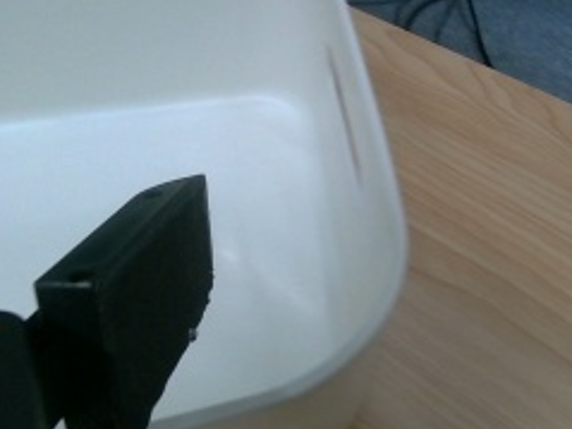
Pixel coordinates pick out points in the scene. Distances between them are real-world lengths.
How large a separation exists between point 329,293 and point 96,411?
0.142 m

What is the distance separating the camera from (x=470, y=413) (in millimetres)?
175

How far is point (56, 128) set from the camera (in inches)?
10.98

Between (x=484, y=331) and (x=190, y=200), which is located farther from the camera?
(x=484, y=331)

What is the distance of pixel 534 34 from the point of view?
125.7cm

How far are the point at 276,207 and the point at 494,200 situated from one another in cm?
9.9

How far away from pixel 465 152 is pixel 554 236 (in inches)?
2.32

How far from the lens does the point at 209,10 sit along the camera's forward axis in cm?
24.8

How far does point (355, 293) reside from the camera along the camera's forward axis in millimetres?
200

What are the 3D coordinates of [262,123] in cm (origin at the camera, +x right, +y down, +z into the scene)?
(-1.1, -4.7, 27.0)

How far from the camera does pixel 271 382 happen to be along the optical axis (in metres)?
0.190

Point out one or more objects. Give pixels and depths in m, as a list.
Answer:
- table (525, 257): 0.208 m

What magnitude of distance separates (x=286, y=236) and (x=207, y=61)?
104 millimetres

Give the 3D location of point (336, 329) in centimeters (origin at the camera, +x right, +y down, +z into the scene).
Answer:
(1.9, 4.3, 19.6)

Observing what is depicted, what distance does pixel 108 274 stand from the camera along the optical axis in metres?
0.068

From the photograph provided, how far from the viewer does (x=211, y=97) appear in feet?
0.926

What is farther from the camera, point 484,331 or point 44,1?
point 44,1
